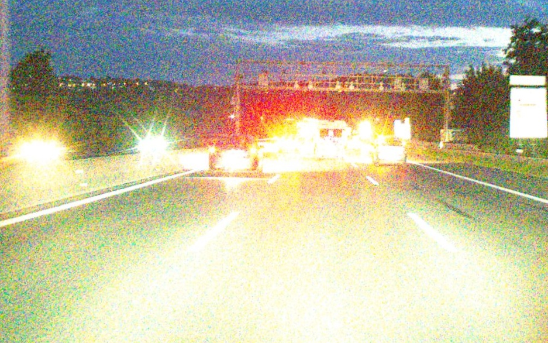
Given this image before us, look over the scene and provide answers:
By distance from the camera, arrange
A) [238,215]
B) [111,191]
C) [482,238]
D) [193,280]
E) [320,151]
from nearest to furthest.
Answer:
[193,280] → [482,238] → [238,215] → [111,191] → [320,151]

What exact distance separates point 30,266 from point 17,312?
283 centimetres

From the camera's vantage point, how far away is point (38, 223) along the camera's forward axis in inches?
624

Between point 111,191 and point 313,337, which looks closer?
point 313,337

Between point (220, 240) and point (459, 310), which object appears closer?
point (459, 310)

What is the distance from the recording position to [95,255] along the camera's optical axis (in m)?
11.9

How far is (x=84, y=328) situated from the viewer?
7563 millimetres

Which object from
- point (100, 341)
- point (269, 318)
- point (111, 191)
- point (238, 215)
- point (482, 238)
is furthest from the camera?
point (111, 191)

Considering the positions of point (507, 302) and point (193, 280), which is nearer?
point (507, 302)

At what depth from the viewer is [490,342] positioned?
7.00 m

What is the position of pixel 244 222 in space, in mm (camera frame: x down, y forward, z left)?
(841, 16517, 506)

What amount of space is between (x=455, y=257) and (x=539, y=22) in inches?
2421

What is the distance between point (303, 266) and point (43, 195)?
10.5 m

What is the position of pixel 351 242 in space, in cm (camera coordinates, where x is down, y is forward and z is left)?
(96, 1342, -110)

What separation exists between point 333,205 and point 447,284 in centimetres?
1083

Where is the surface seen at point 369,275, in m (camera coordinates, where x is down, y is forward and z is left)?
(1.09, 10.38, -1.06)

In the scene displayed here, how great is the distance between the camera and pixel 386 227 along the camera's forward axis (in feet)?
50.8

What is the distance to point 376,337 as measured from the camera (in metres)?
7.18

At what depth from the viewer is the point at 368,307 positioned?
8.43m

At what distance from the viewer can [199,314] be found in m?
8.14

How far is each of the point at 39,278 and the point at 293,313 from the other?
3.16m

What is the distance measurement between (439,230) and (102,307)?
7916 mm

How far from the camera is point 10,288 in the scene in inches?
369
